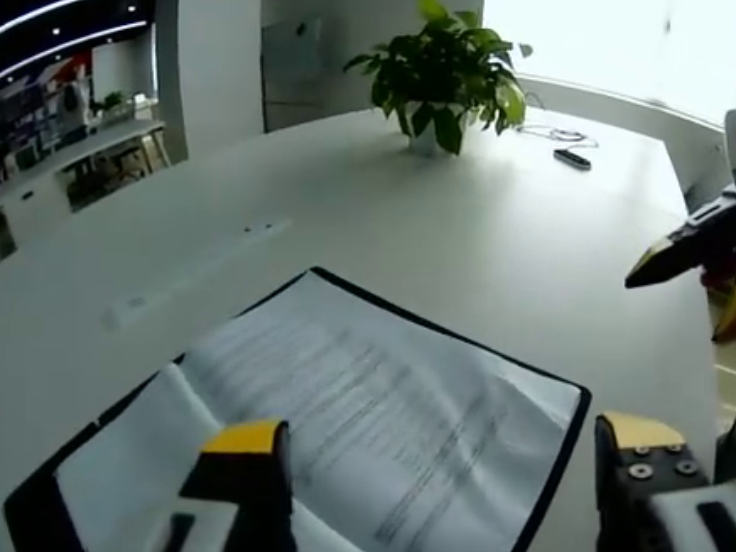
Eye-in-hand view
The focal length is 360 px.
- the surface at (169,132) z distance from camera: 2431 mm
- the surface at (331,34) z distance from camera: 2583 mm
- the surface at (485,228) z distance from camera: 473 mm
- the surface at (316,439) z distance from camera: 226 mm
